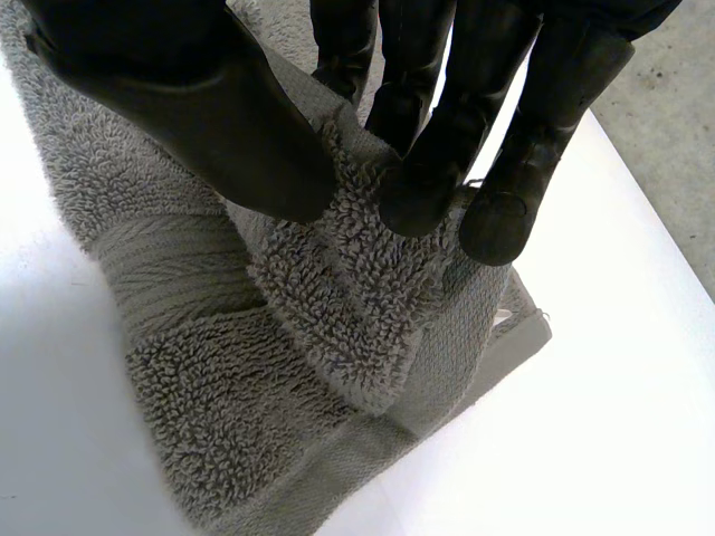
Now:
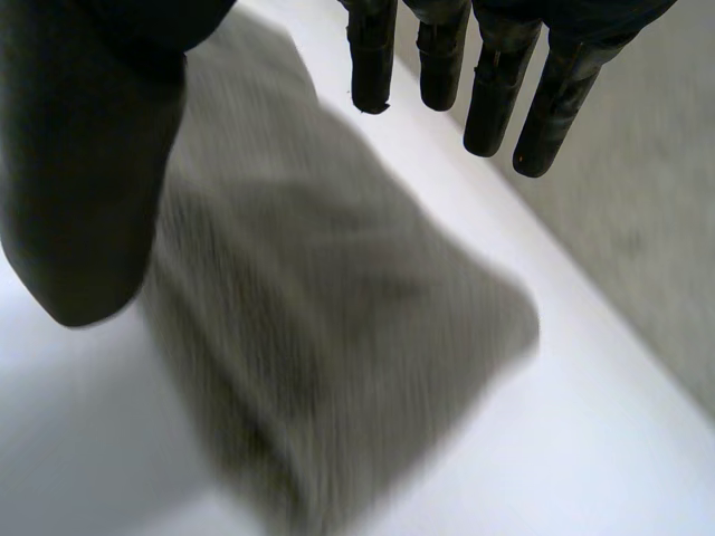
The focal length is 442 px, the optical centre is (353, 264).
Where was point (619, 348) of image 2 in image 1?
[614, 192]
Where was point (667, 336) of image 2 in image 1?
[680, 194]
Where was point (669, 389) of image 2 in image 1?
[665, 244]
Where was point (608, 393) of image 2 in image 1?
[576, 213]
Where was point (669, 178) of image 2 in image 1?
out of view
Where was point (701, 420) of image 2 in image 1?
[692, 279]
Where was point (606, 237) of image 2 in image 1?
[635, 81]
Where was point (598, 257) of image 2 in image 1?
[622, 105]
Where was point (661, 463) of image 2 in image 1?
[613, 281]
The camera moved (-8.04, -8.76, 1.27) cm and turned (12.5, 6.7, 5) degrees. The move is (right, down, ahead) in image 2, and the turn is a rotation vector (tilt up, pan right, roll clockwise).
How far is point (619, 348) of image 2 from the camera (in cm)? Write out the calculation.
Same point in image 1: (614, 192)
Lens distortion: small
With the camera's turn undone = (614, 192) rotated by (-12.5, -6.7, -5) degrees = (542, 272)
Shift in x = 542 - 619 = -77 px
Pixels from centre = 542 - 353 = 189 px
Depth = (focal length * move right - pixels from centre * move ahead) / shift = (442 * (-8.04) - 189 * 1.27) / (-77) = (-3553.68 - 240.03) / (-77) = -3793.71 / (-77) = 49.3 cm
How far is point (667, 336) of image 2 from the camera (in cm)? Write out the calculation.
Same point in image 1: (680, 194)
Lens distortion: small
With the camera's turn undone = (680, 194) rotated by (-12.5, -6.7, -5) degrees = (599, 269)
Shift in x = 599 - 667 = -68 px
Pixels from centre = 599 - 353 = 246 px
Depth = (focal length * move right - pixels from centre * move ahead) / shift = (442 * (-8.04) - 246 * 1.27) / (-68) = (-3553.68 - 312.42) / (-68) = -3866.1 / (-68) = 56.9 cm
